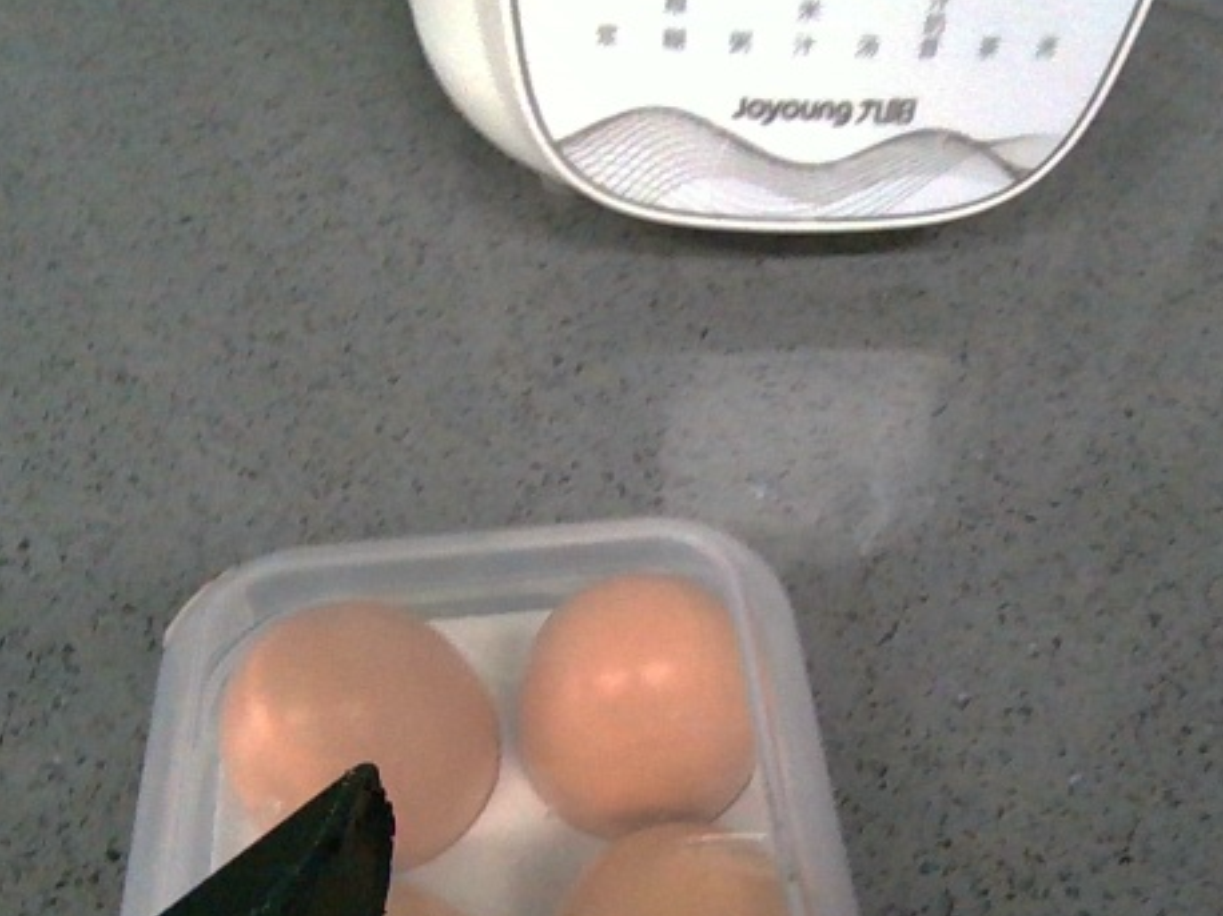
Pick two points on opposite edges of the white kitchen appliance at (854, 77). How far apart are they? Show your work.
True span: about 17.7 cm
Endpoints: (439, 77), (1114, 77)
Span in the image = 1114 - 439 = 675 px
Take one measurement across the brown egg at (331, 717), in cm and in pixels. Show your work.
True span: about 4.2 cm
Endpoints: (227, 687), (496, 766)
Span in the image = sqrt((496 - 227)^2 + (766 - 687)^2) = 280 px
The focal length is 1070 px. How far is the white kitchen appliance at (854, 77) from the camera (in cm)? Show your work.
Depth = focal length * true span / span in the image = 1070 * 17.7 / 675 = 28.1 cm
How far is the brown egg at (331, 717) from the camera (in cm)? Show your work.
Depth = focal length * true span / span in the image = 1070 * 4.2 / 280 = 16.1 cm
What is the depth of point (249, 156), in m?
0.322
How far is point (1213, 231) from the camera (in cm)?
34.7
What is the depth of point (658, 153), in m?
0.268
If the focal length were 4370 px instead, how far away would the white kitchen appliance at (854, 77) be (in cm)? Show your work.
Depth = focal length * true span / span in the image = 4370 * 17.7 / 675 = 114.6 cm
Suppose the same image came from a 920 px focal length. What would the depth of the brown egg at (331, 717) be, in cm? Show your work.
Depth = focal length * true span / span in the image = 920 * 4.2 / 280 = 13.8 cm
